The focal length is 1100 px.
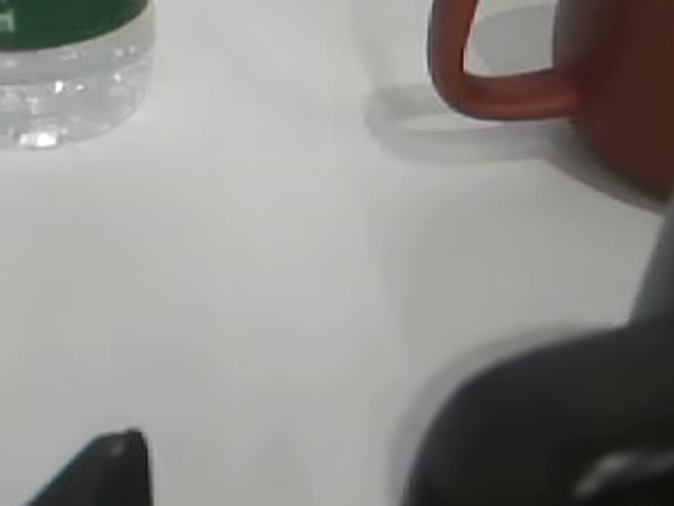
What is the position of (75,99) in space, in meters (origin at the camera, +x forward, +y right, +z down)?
(0.247, -0.059, -0.035)

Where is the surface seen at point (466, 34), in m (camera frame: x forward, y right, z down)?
(0.230, 0.027, -0.046)

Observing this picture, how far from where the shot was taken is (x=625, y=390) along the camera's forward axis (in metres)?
0.093

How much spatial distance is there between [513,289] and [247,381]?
0.189 ft

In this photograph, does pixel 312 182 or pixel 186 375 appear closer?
pixel 186 375

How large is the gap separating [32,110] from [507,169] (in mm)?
108

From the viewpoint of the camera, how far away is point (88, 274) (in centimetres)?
21.4

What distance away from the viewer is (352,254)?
22.3cm

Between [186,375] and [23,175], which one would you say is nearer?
[186,375]

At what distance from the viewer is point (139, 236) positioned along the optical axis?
8.87 inches

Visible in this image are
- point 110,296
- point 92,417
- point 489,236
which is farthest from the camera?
point 489,236

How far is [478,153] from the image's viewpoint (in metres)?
0.258

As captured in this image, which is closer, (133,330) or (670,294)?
(670,294)

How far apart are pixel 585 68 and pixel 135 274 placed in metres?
0.108

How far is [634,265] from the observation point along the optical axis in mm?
224

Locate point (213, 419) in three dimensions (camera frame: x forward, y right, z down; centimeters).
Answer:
(18.4, -2.0, 2.8)

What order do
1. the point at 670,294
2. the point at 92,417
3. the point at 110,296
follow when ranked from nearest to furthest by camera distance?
the point at 670,294
the point at 92,417
the point at 110,296

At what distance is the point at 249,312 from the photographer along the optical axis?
20.7 centimetres

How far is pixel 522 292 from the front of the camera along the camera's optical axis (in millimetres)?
215

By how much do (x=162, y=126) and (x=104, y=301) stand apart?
0.068 m

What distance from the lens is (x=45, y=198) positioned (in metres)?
0.235

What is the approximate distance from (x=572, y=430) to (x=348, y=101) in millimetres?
193

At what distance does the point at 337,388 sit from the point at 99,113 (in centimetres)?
10.0
